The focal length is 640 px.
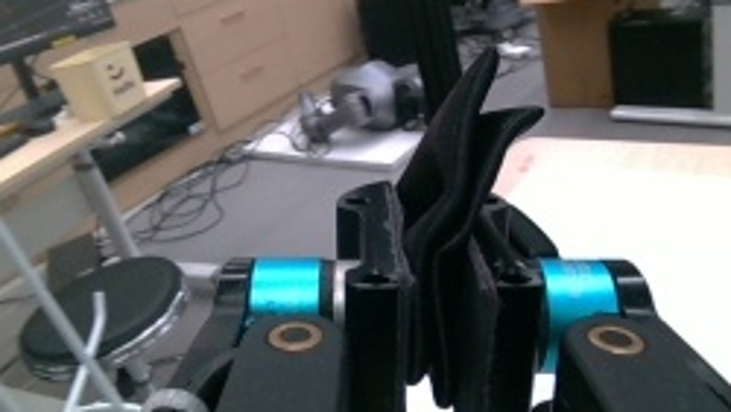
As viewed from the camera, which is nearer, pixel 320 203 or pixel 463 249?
pixel 463 249

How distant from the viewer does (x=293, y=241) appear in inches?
83.10

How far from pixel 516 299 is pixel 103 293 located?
4.114ft

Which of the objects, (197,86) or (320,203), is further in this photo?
(197,86)

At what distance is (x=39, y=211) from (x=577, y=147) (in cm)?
159.0

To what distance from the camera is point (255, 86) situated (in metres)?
3.161

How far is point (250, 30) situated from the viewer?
3.102m

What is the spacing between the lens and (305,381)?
6.4 cm

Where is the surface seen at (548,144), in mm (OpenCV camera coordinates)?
(229, -77, 803)

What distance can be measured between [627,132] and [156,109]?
6.451 ft

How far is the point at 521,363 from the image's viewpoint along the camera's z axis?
0.082m

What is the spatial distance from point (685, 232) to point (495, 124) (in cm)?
53.7

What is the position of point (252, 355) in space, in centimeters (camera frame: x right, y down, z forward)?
(-1.2, 1.6, 6.8)

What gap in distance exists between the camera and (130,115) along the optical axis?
155.3 centimetres

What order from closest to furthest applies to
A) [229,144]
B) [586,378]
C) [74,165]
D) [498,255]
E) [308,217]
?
[586,378]
[498,255]
[74,165]
[308,217]
[229,144]

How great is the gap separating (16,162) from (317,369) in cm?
153.4

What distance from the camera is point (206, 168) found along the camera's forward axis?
2954mm

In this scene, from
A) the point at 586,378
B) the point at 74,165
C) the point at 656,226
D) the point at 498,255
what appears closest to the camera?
the point at 586,378

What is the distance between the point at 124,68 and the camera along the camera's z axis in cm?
153.0

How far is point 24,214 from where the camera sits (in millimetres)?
1779

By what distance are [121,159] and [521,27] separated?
225.2cm

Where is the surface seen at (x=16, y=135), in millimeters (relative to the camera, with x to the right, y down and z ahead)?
(-851, -171, 1523)

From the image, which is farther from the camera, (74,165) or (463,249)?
(74,165)
